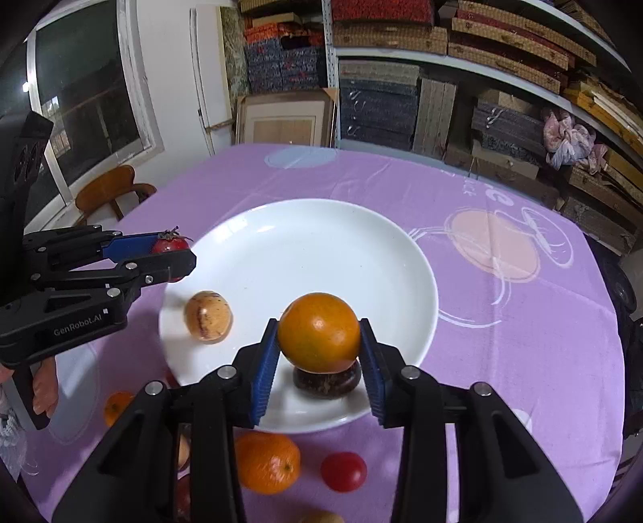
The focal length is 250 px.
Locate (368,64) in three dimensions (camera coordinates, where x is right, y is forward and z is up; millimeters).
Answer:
(241, 871, 952)

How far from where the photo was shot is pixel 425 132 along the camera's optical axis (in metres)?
0.98

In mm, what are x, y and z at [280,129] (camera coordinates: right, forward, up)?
(-204, 1197, 743)

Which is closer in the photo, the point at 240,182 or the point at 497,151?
the point at 240,182

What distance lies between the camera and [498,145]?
0.78 m

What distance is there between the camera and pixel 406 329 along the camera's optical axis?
0.19 metres

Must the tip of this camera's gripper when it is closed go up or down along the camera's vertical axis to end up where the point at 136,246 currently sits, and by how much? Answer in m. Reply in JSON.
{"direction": "up", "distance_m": 0.049}

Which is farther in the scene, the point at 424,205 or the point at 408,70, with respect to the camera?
the point at 408,70

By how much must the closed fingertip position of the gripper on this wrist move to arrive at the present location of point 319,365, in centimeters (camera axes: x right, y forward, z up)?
(-0.1, -2.8, -0.7)

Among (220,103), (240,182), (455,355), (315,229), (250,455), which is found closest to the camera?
(250,455)

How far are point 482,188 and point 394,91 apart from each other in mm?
835

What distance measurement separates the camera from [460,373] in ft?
0.58

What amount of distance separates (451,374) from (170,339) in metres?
0.24

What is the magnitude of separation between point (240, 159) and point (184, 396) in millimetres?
580

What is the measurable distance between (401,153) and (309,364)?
1251 mm

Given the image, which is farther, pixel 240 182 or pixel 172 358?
pixel 240 182

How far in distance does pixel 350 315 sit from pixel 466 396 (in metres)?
0.06

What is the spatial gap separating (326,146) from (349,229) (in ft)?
3.37

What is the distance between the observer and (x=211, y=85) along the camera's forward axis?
3.482ft

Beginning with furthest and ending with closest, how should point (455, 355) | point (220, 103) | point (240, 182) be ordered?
point (220, 103), point (240, 182), point (455, 355)

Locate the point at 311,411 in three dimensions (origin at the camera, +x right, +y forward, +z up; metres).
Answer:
(-0.005, 0.146, -0.098)

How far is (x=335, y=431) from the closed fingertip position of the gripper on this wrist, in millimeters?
95

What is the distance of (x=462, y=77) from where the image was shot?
75.6cm

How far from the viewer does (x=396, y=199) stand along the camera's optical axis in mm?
369

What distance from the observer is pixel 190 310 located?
19.1cm

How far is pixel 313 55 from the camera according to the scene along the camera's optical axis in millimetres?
968

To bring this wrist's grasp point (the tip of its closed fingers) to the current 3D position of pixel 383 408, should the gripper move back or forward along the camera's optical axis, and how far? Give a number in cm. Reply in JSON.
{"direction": "back", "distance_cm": 6.4}
